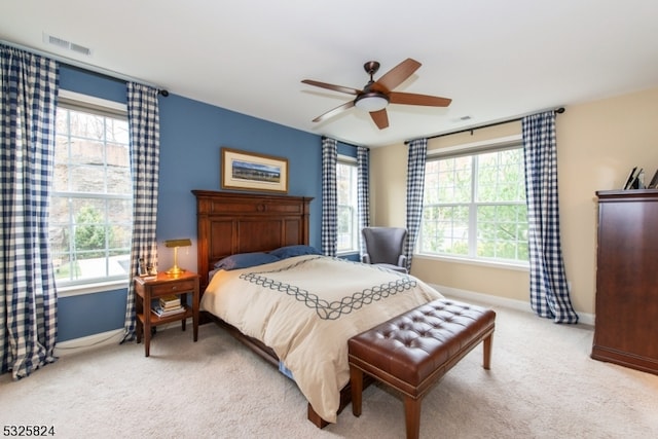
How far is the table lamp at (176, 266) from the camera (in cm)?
293.9
